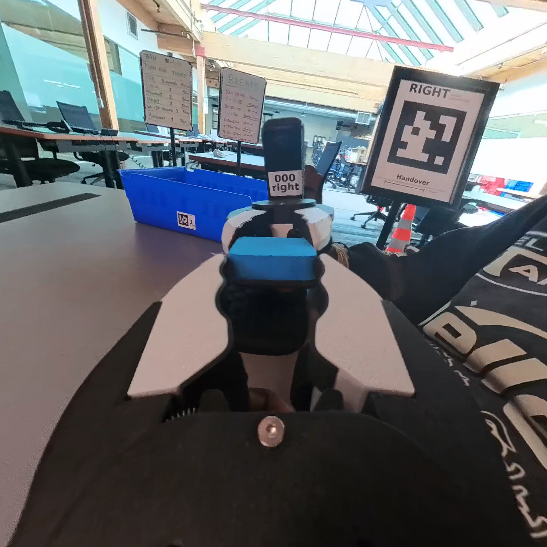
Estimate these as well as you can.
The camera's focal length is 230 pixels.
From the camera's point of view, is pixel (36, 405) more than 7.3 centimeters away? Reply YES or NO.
YES
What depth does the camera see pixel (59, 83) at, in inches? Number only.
162.1
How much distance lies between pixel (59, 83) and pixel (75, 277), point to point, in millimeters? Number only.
6249
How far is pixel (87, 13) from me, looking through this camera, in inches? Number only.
123.8
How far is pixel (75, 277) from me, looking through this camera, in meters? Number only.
0.301
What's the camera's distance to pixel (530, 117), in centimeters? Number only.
398.0
